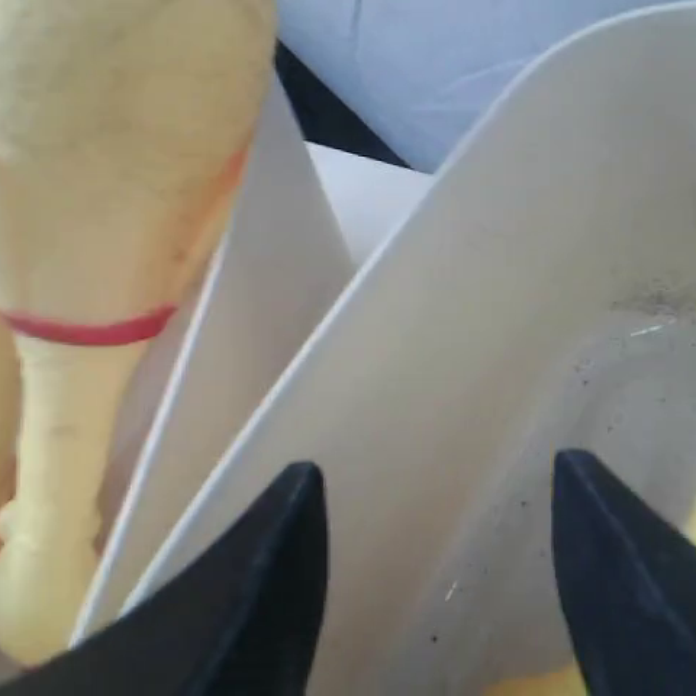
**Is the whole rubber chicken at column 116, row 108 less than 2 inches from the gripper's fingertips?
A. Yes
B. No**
B

